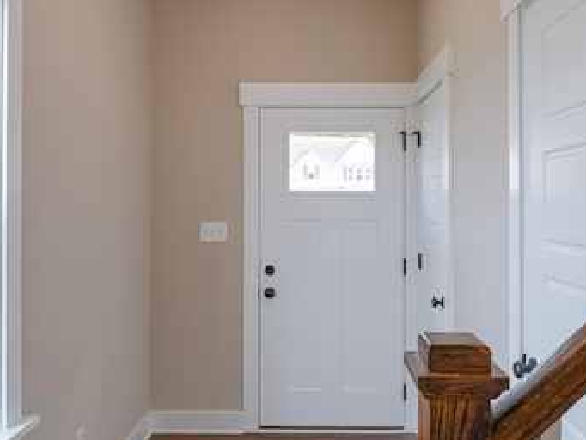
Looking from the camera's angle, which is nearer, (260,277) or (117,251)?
(117,251)

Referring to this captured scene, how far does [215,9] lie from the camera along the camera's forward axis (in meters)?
3.15

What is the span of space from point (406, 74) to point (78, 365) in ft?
7.73

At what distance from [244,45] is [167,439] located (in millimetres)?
2380

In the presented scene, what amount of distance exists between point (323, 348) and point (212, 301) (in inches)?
28.9

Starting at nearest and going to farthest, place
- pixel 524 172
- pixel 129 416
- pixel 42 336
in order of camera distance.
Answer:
pixel 524 172
pixel 42 336
pixel 129 416

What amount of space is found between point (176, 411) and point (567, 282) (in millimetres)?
2561

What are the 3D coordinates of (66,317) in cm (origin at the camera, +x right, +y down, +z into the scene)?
(-91, 39, 215)

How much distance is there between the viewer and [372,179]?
319 cm

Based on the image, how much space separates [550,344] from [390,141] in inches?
74.8

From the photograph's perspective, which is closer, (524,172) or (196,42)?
(524,172)

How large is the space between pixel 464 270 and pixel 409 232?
0.94 m

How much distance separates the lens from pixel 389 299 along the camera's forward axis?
3.19m

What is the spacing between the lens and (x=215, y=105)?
3.18 meters

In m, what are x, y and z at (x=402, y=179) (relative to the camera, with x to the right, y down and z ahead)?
(0.67, -0.25, 3.17)

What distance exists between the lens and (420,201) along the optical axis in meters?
3.10

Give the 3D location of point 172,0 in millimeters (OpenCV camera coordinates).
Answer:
(-729, -1338, 3170)

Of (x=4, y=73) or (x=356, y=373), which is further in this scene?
(x=356, y=373)

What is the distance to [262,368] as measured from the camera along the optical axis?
3.23m

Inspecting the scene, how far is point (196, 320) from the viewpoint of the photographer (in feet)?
10.6

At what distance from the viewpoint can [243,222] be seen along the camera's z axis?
10.5 ft

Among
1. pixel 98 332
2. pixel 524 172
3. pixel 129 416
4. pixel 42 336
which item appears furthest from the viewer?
pixel 129 416

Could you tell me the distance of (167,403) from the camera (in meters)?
3.25
